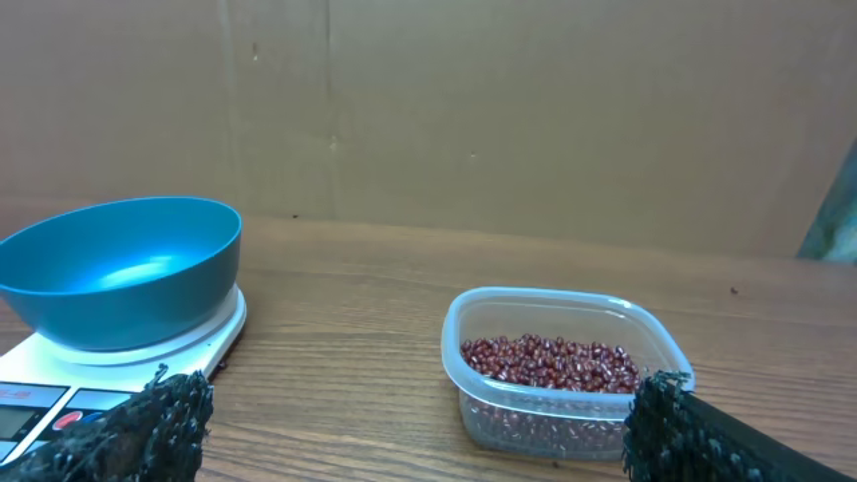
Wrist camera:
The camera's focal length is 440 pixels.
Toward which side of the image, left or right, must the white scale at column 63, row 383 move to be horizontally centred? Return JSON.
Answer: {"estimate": "right"}
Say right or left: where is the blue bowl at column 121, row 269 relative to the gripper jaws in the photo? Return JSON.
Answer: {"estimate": "left"}
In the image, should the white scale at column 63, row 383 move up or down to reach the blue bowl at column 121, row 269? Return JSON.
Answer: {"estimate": "up"}
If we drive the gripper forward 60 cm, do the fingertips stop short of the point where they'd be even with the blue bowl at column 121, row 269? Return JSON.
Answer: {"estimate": false}
